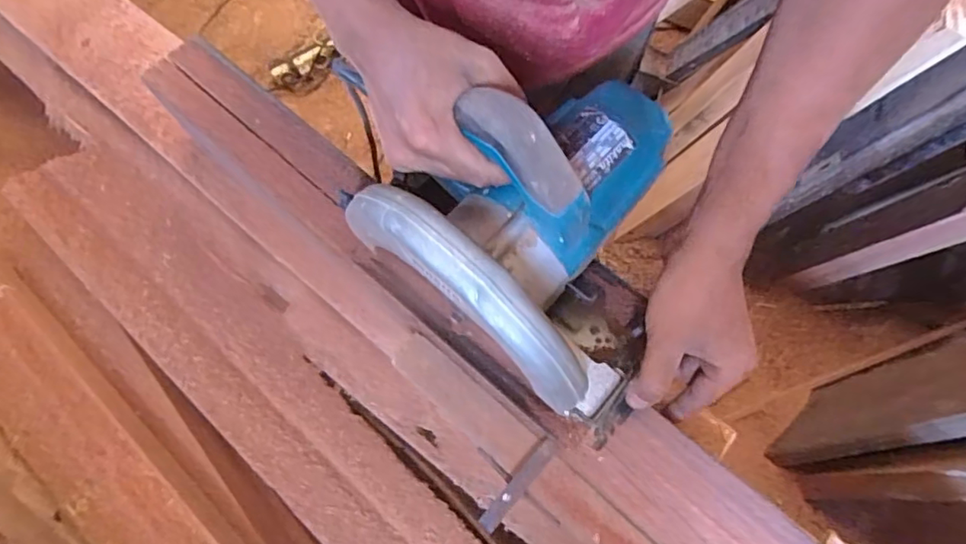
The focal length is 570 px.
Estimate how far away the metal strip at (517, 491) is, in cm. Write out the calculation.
Endpoints: (552, 438), (483, 528)
Real size ≈ 8.1 cm
Size in the image = √((552 − 483)² + (528 − 438)²) = 113 px
Depth = focal length × real size / size in the image = 570 × 8.1 / 113 = 40.9 cm
